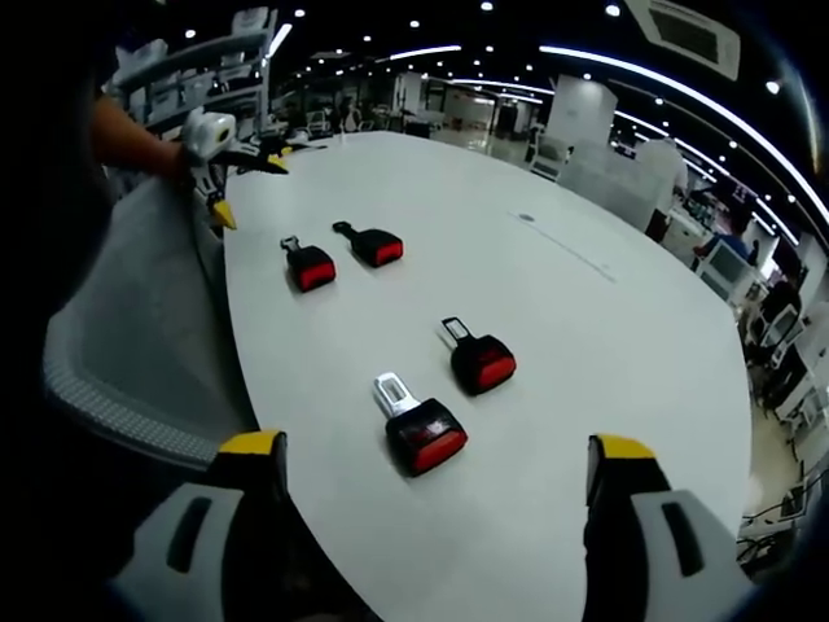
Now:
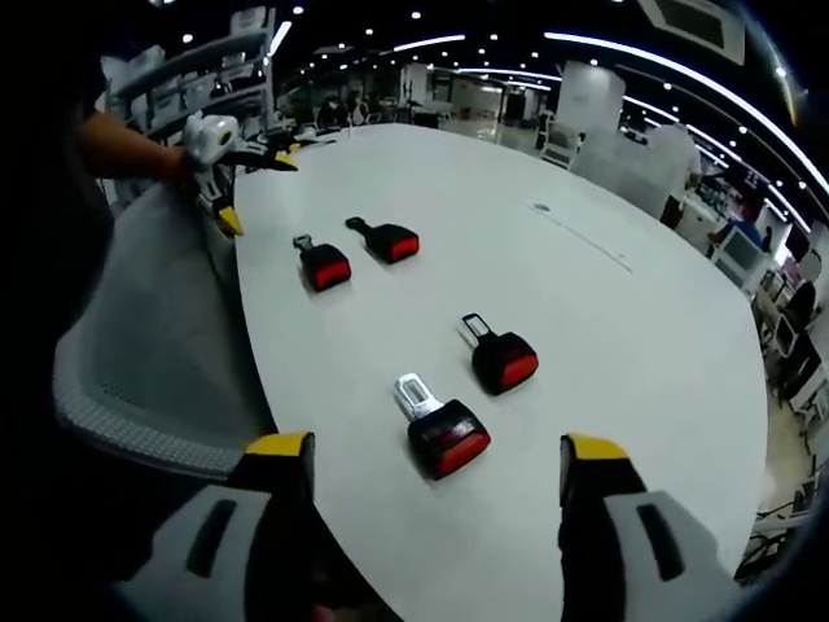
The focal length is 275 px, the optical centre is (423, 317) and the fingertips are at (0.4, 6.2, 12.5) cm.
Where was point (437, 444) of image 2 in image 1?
[414, 441]
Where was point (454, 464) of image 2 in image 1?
[430, 462]
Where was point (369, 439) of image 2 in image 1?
[347, 437]
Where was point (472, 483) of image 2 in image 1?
[450, 482]
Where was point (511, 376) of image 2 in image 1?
[489, 377]
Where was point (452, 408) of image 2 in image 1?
[429, 407]
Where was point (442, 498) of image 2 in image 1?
[419, 496]
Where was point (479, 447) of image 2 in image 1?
[457, 445]
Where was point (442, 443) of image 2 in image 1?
[419, 441]
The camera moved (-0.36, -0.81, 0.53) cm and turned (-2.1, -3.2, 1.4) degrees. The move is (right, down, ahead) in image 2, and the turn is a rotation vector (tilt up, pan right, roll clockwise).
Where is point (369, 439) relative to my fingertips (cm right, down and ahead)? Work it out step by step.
In image 1: (347, 437)
Lens distortion: small
Corrected for the turn = (347, 437) rotated by (2.1, 3.2, -1.4) degrees = (367, 425)
Parallax in y = 425 - 439 = -14 px
Pixels from centre = 425 - 317 = 108 px
Depth = (focal length * move down - pixels from centre * move ahead) / parallax = (275 * (-0.81) - 108 * 0.53) / (-14) = (-222.75 - 57.24) / (-14) = -279.99 / (-14) = 20.0 cm
Right of the camera ~ -4.3 cm
Down from the camera ~ 9.7 cm
From the fingertips = (right, down, depth) - fingertips = (-4.3, 9.7, 20.0) - (0.4, 6.2, 12.5) = (-4.7, 3.5, 7.5) cm
Between the fingers? no
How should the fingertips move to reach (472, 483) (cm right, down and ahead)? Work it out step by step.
In image 1: (450, 482)
Lens distortion: too large to triangulate
Estimated depth ~ 17.7 cm
Right of the camera ~ 3.7 cm
Down from the camera ~ 12.5 cm
From the fingertips = (right, down, depth) - fingertips = (3.7, 12.5, 17.7) - (0.4, 6.2, 12.5) = (3.3, 6.3, 5.2) cm
Between the fingers? no
